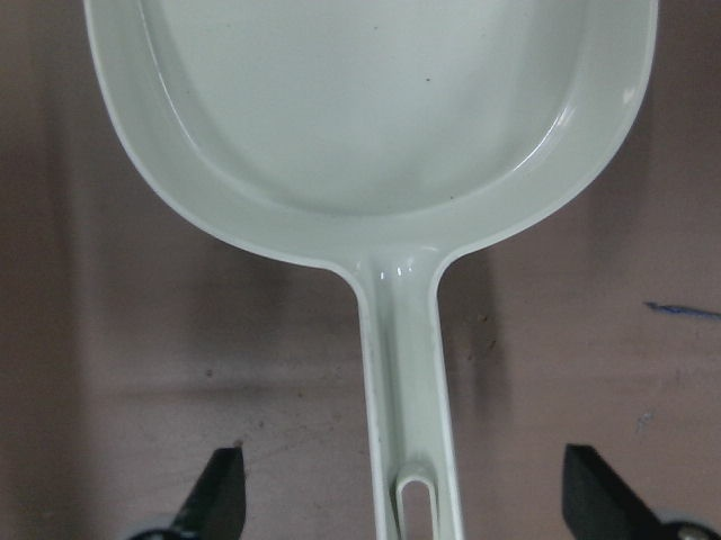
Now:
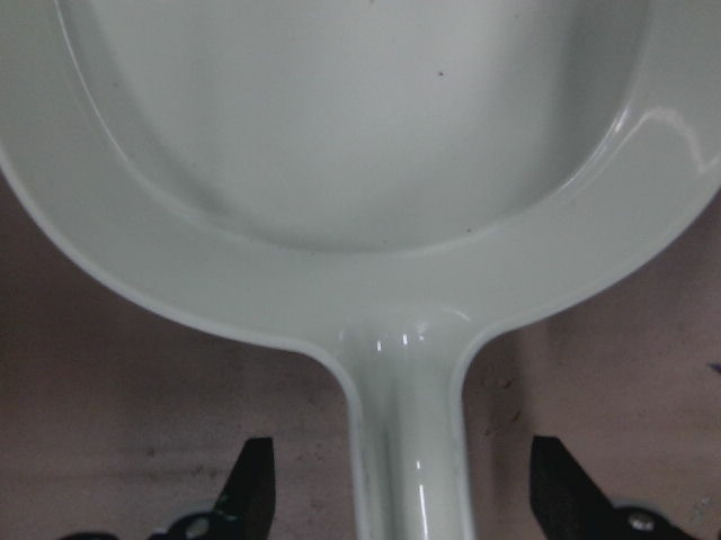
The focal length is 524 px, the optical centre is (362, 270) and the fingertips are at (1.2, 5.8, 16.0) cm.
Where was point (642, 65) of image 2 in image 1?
[578, 71]
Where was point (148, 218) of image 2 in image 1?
[213, 189]
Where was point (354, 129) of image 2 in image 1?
[363, 123]
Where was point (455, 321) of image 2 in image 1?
[432, 253]
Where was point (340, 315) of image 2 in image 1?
[355, 252]
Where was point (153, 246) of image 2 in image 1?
[219, 207]
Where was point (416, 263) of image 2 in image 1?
[411, 221]
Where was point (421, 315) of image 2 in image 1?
[410, 253]
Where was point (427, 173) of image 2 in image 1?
[419, 155]
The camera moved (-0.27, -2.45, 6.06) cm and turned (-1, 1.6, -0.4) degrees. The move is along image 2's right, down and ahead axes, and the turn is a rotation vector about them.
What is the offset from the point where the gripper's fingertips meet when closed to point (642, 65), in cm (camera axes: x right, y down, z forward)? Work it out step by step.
In image 1: (578, 71)
Lens distortion: small
Corrected for the turn = (578, 71) rotated by (1, -1.6, 0.4) degrees = (564, 64)
Disparity in x = 564 - 642 = -78 px
Pixels from centre = 564 - 362 = 202 px
Depth = (focal length * move right - pixels from centre * move ahead) / disparity = (524 * (-0.27) - 202 * 6.06) / (-78) = (-141.48 - 1224.12) / (-78) = -1365.6 / (-78) = 17.5 cm
Right of the camera = (x - centre x) * depth / focal length = (642 - 362) * 17.5 / 524 = 9.4 cm
Down from the camera = (y - centre y) * depth / focal length = (65 - 270) * 17.5 / 524 = -6.8 cm
From the fingertips = (right, down, depth) - fingertips = (9.4, -6.8, 17.5) - (1.2, 5.8, 16.0) = (8.2, -12.6, 1.5) cm
Between the fingers? no
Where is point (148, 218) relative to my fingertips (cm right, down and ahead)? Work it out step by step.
In image 1: (213, 189)
Lens distortion: small
Corrected for the turn = (213, 189) rotated by (1, -1.6, 0.4) degrees = (197, 178)
Disparity in x = 197 - 148 = 49 px
Pixels from centre = 197 - 362 = -165 px
Depth = (focal length * move right - pixels from centre * move ahead) / disparity = (524 * (-0.27) - (-165) * 6.06) / 49 = (-141.48 - (-999.9)) / 49 = 858.42 / 49 = 17.5 cm
Right of the camera = (x - centre x) * depth / focal length = (148 - 362) * 17.5 / 524 = -7.1 cm
Down from the camera = (y - centre y) * depth / focal length = (218 - 270) * 17.5 / 524 = -1.7 cm
From the fingertips = (right, down, depth) - fingertips = (-7.1, -1.7, 17.5) - (1.2, 5.8, 16.0) = (-8.3, -7.5, 1.5) cm
Between the fingers? no
